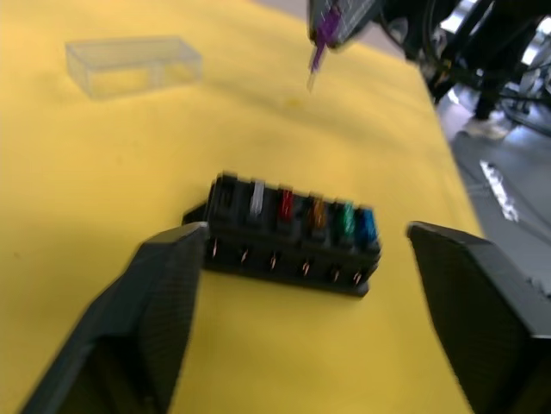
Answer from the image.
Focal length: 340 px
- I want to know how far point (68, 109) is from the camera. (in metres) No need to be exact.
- 0.22m.
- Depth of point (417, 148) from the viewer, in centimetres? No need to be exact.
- 31cm.
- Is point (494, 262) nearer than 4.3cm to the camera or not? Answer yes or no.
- No.
